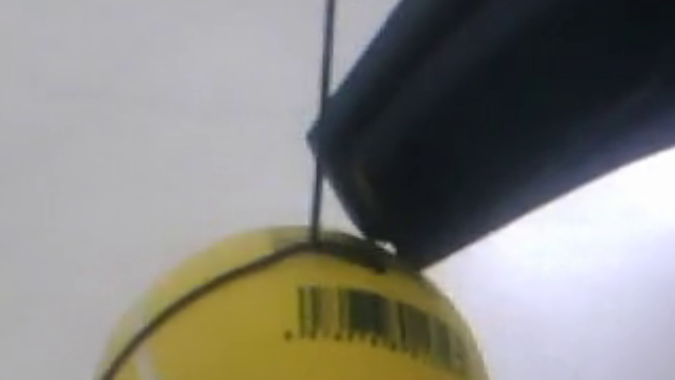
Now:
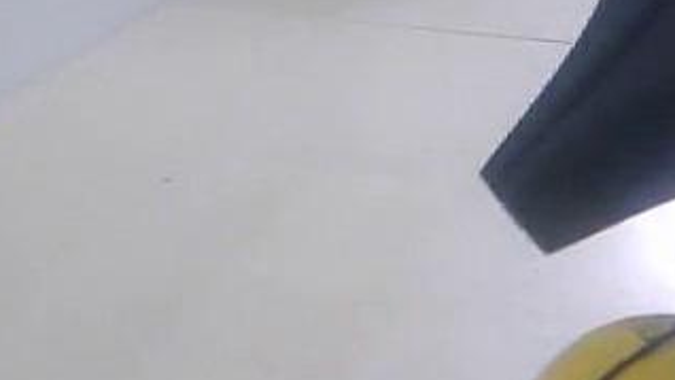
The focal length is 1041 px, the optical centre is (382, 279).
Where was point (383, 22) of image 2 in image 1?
out of view
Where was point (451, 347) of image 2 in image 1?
hidden
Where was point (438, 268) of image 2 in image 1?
[240, 220]
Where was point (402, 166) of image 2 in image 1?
[204, 112]
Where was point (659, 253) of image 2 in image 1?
hidden
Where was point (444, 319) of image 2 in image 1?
hidden
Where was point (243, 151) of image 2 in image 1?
[21, 90]
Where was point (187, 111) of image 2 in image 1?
out of view
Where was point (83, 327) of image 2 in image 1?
out of view
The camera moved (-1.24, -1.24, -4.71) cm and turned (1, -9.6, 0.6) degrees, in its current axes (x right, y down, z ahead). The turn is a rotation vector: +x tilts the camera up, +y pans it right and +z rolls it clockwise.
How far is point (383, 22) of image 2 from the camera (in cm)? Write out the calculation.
Match in image 1: out of view, so can't triangulate
Estimated depth ≈ 83.1 cm
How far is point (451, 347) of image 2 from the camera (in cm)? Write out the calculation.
Match in image 1: hidden, so can't triangulate
Estimated depth ≈ 46.1 cm
